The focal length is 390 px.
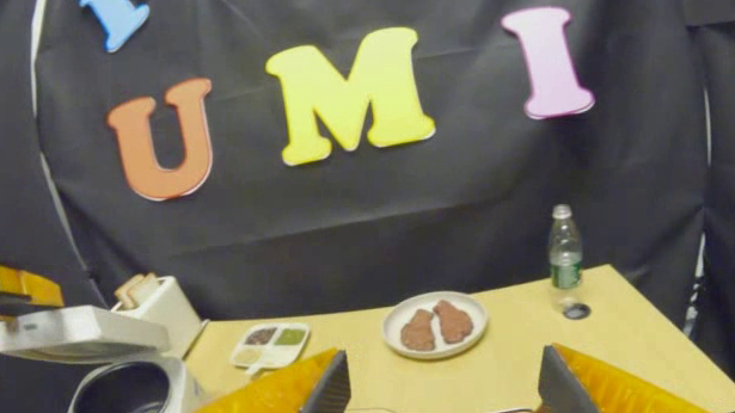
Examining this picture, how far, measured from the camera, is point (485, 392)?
1.638ft

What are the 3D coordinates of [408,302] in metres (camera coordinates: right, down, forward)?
(0.081, 0.230, 0.788)

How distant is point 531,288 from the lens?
75.6cm

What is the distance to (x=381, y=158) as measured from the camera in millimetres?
887

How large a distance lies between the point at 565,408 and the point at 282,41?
959mm

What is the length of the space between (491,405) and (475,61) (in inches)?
31.95

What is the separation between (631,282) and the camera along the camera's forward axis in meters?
0.891

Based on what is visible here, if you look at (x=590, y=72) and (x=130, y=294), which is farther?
(x=590, y=72)

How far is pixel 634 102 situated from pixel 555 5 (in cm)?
35.9

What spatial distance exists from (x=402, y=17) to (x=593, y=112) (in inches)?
21.60

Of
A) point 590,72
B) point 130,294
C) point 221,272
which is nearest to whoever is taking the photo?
point 130,294

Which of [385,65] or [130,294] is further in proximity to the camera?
[385,65]

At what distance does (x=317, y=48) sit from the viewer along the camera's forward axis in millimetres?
851

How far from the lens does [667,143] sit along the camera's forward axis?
2.602ft

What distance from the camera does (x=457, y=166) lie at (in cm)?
86.9

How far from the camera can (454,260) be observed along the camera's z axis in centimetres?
91.1

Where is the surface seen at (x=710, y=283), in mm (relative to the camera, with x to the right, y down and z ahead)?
(995, 269, 781)

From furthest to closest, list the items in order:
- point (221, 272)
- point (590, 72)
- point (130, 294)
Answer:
point (221, 272) → point (590, 72) → point (130, 294)

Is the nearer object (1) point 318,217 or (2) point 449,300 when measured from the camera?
(2) point 449,300

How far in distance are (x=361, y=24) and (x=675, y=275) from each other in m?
1.196

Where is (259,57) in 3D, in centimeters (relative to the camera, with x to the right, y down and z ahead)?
(-27.7, -40.4, 85.5)

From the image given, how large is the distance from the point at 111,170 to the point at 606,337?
4.041 ft

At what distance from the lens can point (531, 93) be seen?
32.32 inches
